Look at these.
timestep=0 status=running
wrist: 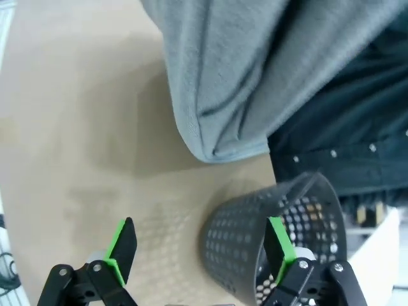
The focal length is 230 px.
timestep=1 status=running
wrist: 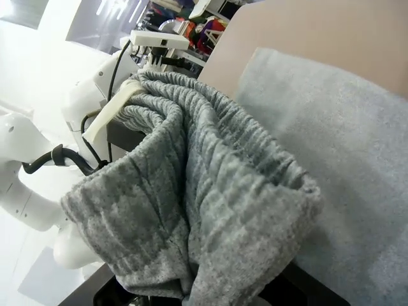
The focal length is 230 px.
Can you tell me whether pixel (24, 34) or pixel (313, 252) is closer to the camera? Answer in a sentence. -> Pixel (313, 252) is closest.
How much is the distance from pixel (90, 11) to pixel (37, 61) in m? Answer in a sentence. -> It comes to 1.476 m.
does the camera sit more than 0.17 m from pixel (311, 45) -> Yes.
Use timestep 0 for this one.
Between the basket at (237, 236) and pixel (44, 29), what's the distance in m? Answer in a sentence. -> That's roughly 0.548 m.
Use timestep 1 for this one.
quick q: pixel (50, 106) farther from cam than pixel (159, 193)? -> Yes.
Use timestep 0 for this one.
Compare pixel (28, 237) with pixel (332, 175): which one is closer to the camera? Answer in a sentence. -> Pixel (28, 237) is nearer.
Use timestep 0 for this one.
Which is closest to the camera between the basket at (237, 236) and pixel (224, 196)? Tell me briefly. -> Should be the basket at (237, 236).
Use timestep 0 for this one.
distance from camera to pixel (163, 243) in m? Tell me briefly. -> 0.410 m, roughly.
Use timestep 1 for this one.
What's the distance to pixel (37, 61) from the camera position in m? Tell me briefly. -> 3.125 m.
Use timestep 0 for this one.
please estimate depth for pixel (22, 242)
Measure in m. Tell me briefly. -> Looks like 0.286 m.
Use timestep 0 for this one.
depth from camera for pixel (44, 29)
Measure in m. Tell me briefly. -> About 0.351 m from the camera.
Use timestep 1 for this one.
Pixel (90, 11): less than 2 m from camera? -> No.
